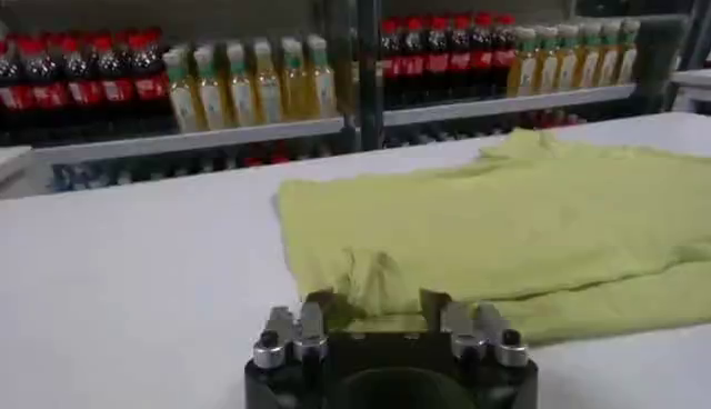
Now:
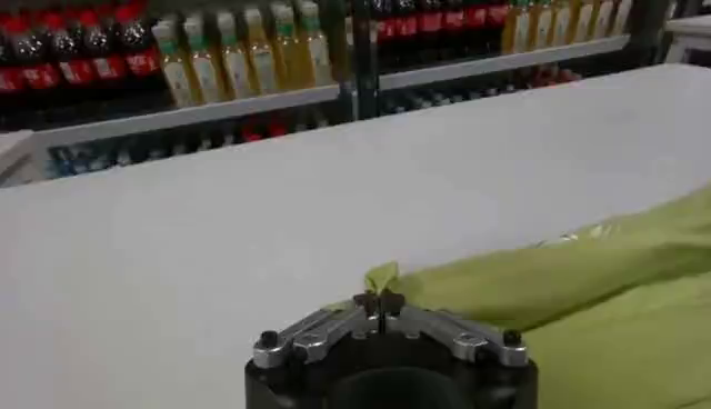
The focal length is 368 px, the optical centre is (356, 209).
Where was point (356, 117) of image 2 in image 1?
[359, 149]
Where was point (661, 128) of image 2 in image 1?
[670, 176]
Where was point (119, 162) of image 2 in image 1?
[119, 181]
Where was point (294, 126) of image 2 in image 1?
[297, 155]
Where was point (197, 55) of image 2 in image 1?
[204, 82]
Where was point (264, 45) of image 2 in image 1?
[272, 76]
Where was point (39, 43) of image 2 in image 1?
[53, 65]
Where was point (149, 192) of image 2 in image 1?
[129, 215]
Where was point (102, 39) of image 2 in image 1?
[114, 63]
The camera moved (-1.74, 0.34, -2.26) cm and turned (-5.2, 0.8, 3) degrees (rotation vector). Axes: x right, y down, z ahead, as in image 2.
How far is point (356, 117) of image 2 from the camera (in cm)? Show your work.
In image 1: (359, 149)
Lens distortion: small
Corrected for the turn = (359, 149) rotated by (5.2, -0.8, -3) degrees = (350, 114)
Disparity in x = 350 - 356 = -6 px, too small to triangulate
Depth by eye: about 98.3 cm
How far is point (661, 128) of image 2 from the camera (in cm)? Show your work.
In image 1: (670, 176)
Lens distortion: small
Corrected for the turn = (670, 176) rotated by (5.2, -0.8, -3) degrees = (663, 126)
Disparity in x = 663 - 661 = 2 px, too small to triangulate
Depth by eye: about 45.7 cm
